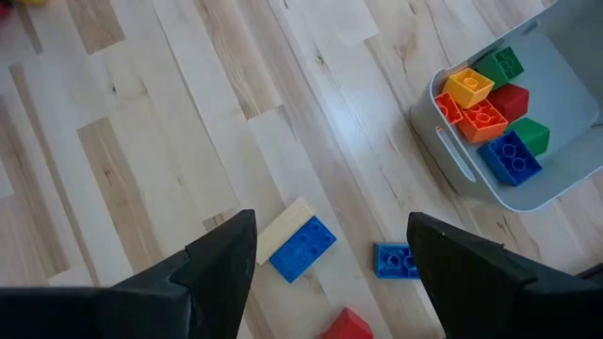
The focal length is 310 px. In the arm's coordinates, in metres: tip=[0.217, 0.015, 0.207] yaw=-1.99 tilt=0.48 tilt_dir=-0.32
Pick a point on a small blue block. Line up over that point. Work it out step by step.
Small blue block: at (304, 248)
Spot straight below the gripper: (326, 214)
Error right in the image ≈ -0.022 m
Error up in the image ≈ -0.033 m
Image right, in the arm's axes = (cos(yaw), sin(yaw)) = (cos(-1.99), sin(-1.99)) = (-0.407, -0.913)
Image up, in the arm's axes = (-sin(yaw), cos(yaw)) = (0.913, -0.407)
Move = error right × image right + error up × image up = -0.022 × (-0.407, -0.913) + (-0.033) × (0.913, -0.407) = (-0.021, 0.034) m
New position = tip + move = (0.217, 0.015) + (-0.021, 0.034) = (0.196, 0.049) m
Distance to move = √((-0.021)² + 0.034²) = 0.040 m
Lined up to begin with (within 0.02 m)? 0.040 ≥ 0.02, so no
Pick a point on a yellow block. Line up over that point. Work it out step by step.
Yellow block: at (467, 86)
Spot straight below the gripper: (326, 214)
Error right in the image ≈ 0.137 m
Error up in the image ≈ 0.123 m
Image right, in the arm's axes = (cos(yaw), sin(yaw)) = (cos(-1.99), sin(-1.99)) = (-0.407, -0.913)
Image up, in the arm's axes = (-sin(yaw), cos(yaw)) = (0.913, -0.407)
Move = error right × image right + error up × image up = 0.137 × (-0.407, -0.913) + 0.123 × (0.913, -0.407) = (0.057, -0.175) m
New position = tip + move = (0.217, 0.015) + (0.057, -0.175) = (0.274, -0.160) m
Distance to move = √(0.057² + (-0.175)²) = 0.184 m
Lined up to begin with (within 0.02 m)? 0.184 ≥ 0.02, so no
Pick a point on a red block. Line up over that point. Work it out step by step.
Red block: at (510, 98)
Spot straight below the gripper: (326, 214)
Error right in the image ≈ 0.188 m
Error up in the image ≈ 0.118 m
Image right, in the arm's axes = (cos(yaw), sin(yaw)) = (cos(-1.99), sin(-1.99)) = (-0.407, -0.913)
Image up, in the arm's axes = (-sin(yaw), cos(yaw)) = (0.913, -0.407)
Move = error right × image right + error up × image up = 0.188 × (-0.407, -0.913) + 0.118 × (0.913, -0.407) = (0.031, -0.220) m
New position = tip + move = (0.217, 0.015) + (0.031, -0.220) = (0.248, -0.205) m
Distance to move = √(0.031² + (-0.220)²) = 0.222 m
Lined up to begin with (within 0.02 m)? 0.222 ≥ 0.02, so no
